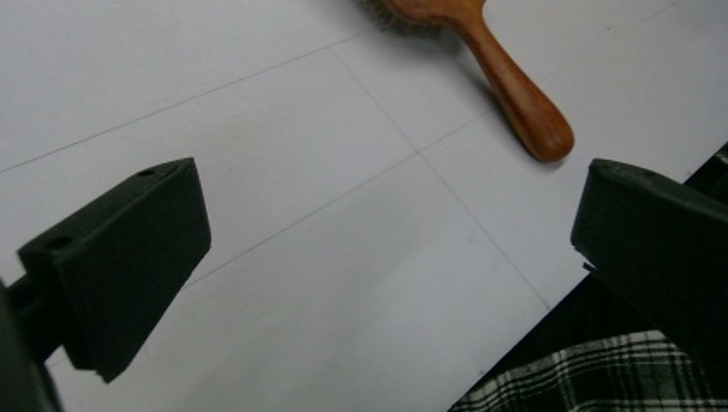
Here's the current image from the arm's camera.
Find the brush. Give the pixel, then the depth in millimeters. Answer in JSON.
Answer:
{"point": [493, 59], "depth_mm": 226}
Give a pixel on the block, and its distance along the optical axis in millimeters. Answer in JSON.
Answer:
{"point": null, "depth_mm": null}
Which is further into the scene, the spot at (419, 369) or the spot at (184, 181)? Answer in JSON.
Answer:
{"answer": "spot at (419, 369)"}
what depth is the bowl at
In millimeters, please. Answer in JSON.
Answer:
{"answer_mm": null}
